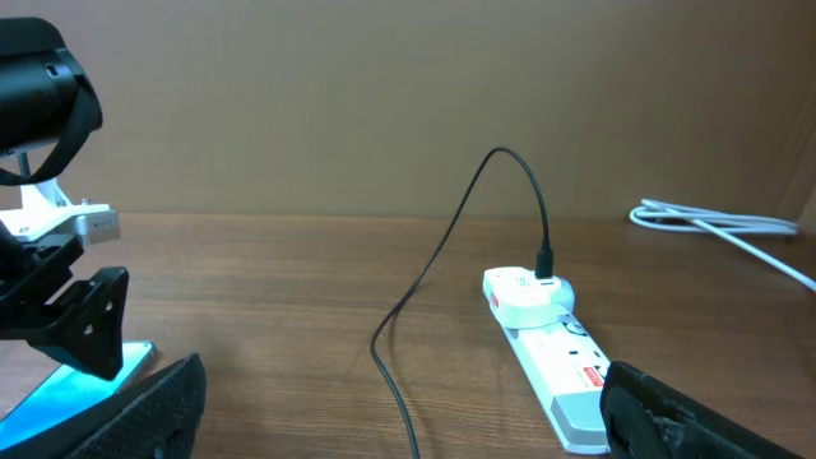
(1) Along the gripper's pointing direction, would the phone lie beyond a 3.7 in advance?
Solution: Yes
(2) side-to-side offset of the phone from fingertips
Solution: Left: 10.3 in
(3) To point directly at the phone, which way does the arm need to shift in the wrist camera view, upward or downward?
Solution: Down
